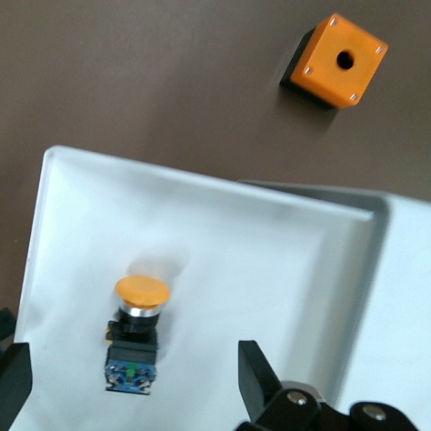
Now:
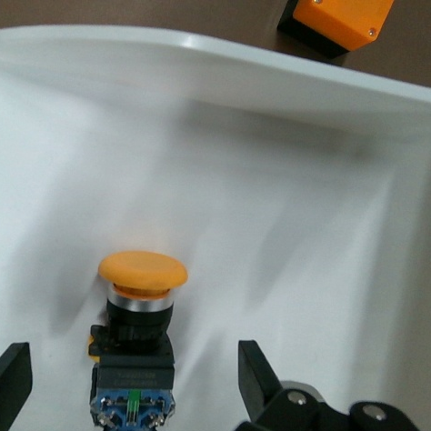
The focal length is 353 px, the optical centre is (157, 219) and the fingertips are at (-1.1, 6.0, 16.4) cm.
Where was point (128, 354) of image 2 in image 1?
[130, 341]
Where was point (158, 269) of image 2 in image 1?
[151, 291]
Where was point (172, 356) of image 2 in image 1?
[156, 345]
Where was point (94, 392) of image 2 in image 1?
[107, 362]
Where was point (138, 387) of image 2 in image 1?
[135, 362]
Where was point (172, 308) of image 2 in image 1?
[159, 315]
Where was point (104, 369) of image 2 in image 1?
[114, 348]
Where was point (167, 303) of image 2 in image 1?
[156, 312]
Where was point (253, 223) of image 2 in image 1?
[216, 262]
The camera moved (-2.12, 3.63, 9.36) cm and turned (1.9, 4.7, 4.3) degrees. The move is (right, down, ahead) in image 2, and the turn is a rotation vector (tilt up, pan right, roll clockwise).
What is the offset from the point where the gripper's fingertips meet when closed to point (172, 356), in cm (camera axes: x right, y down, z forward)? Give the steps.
In image 1: (156, 345)
Lens distortion: small
Corrected for the turn = (156, 345) rotated by (-1.9, -4.7, -4.3) degrees = (137, 360)
Shift in x = 137 - 172 = -35 px
Pixels from centre = 137 - 157 = -20 px
Depth = (focal length × move right - pixels from centre × move ahead) / shift = (353 × (-2.12) - (-20) × 9.36) / (-35) = (-748.36 - (-187.2)) / (-35) = -561.16 / (-35) = 16.0 cm
Right of the camera = (x - centre x) × depth / focal length = (172 - 157) × 16.0 / 353 = 0.7 cm
Down from the camera = (y - centre y) × depth / focal length = (356 - 219) × 16.0 / 353 = 6.2 cm
Offset = (right, down, depth) - fingertips = (0.7, 6.2, 16.0) - (-1.1, 6.0, 16.4) = (1.8, 0.2, -0.4) cm
Between the fingers? yes
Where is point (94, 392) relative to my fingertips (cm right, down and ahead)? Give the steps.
In image 1: (107, 362)
Lens distortion: small
Corrected for the turn = (107, 362) rotated by (-1.9, -4.7, -4.3) degrees = (88, 383)
Shift in y = 383 - 392 = -9 px, too small to triangulate
Estimated depth ≈ 16.4 cm
Right of the camera = (x - centre x) × depth / focal length = (94 - 157) × 16.4 / 353 = -2.9 cm
Down from the camera = (y - centre y) × depth / focal length = (392 - 219) × 16.4 / 353 = 8.0 cm
Offset = (right, down, depth) - fingertips = (-2.9, 8.0, 16.4) - (-1.1, 6.0, 16.4) = (-1.8, 2.0, 0.0) cm
Between the fingers? no
